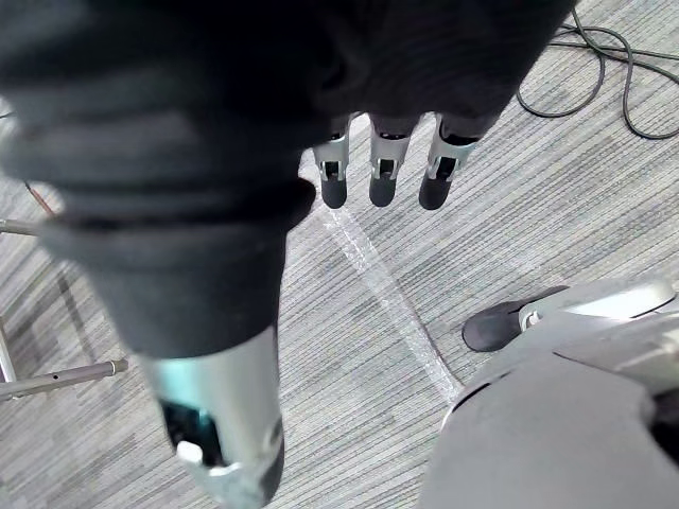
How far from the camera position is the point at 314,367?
2.149 feet

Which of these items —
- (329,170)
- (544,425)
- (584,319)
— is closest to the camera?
(544,425)

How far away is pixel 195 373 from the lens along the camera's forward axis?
0.208 feet

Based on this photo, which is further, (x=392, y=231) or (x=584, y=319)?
(x=392, y=231)

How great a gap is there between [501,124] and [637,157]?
20.8cm

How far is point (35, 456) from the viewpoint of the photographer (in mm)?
902

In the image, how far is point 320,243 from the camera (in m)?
0.664

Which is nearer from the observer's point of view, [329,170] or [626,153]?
[329,170]

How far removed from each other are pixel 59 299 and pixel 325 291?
0.788 metres

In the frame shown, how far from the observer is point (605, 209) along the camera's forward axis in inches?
19.99

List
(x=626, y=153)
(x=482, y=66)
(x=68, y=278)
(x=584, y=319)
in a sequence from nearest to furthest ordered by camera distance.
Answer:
(x=482, y=66) → (x=584, y=319) → (x=626, y=153) → (x=68, y=278)

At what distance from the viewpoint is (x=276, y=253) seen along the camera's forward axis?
63 millimetres

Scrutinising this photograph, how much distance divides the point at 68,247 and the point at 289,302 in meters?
0.636

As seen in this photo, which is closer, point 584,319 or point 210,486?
point 210,486

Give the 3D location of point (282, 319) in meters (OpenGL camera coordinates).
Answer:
(-0.104, -0.113, -0.686)

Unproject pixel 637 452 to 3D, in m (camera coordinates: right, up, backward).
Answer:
(0.081, -0.049, -0.083)

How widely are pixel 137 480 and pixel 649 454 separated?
3.391ft

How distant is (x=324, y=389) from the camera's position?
64.5cm

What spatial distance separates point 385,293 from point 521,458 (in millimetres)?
509

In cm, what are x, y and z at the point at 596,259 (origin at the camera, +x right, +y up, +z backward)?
(42.0, 1.2, -50.7)

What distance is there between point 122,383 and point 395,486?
0.705 metres

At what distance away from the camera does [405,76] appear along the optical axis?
0.069 m

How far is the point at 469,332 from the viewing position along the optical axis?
1.800 ft
